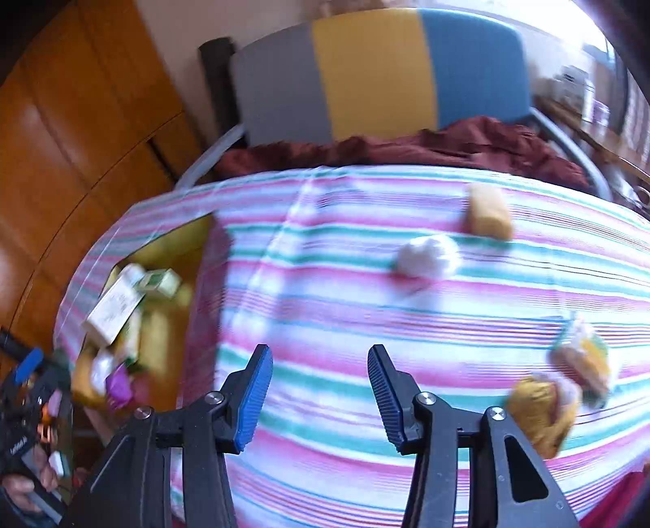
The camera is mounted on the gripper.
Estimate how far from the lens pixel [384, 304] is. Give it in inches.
9.1

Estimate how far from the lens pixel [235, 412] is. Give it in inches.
2.8

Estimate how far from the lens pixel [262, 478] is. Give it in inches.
6.3

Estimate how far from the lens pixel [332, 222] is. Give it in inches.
12.3

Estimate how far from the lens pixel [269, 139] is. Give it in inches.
34.5

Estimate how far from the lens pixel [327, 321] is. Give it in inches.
9.2

